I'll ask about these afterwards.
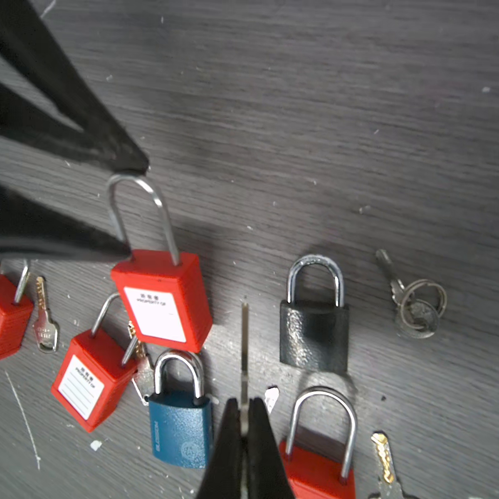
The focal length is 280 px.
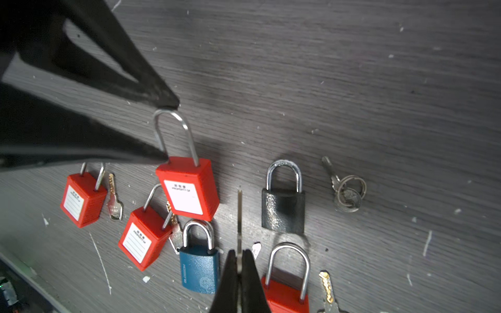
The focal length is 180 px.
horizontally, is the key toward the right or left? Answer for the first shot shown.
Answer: Left
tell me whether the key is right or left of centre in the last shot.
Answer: Left
